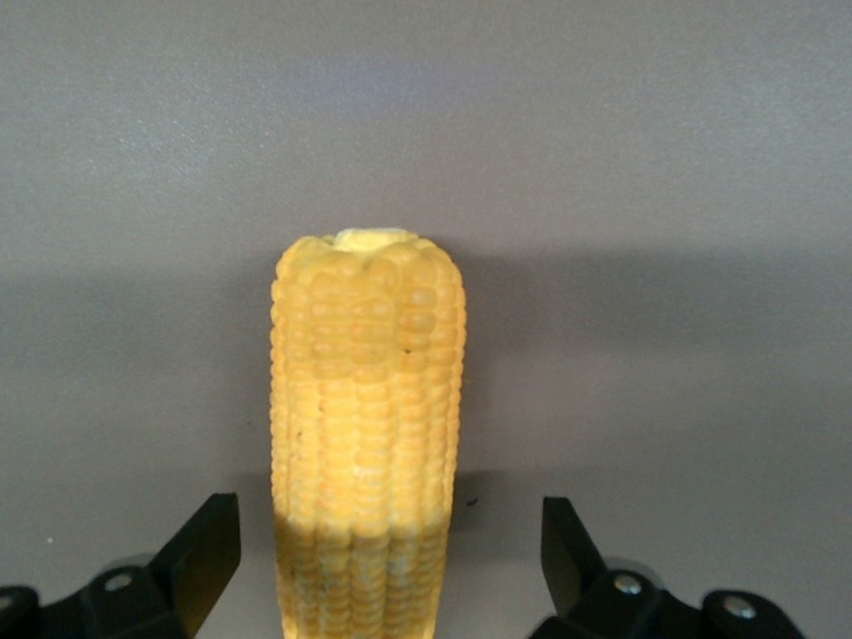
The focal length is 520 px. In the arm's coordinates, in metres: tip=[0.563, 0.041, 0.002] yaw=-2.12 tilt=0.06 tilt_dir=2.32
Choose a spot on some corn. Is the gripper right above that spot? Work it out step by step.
Corn: at (368, 302)
Spot straight below the gripper: (395, 509)
Gap right in the picture ≈ -0.001 m
Gap up in the picture ≈ 0.072 m
Picture right, in the arm's axes = (cos(yaw), sin(yaw)) = (cos(-2.12), sin(-2.12)) = (-0.522, -0.853)
Picture up, in the arm's axes = (-sin(yaw), cos(yaw)) = (0.853, -0.522)
Move = gap right × picture right + gap up × picture up = -0.001 × (-0.522, -0.853) + 0.072 × (0.853, -0.522) = (0.062, -0.037) m
Target = tip + move = (0.563, 0.041) + (0.062, -0.037) = (0.625, 0.004) m
Distance to move = √(0.062² + (-0.037)²) = 0.072 m
Lined up (within 0.02 m)? 0.072 ≥ 0.02, so no
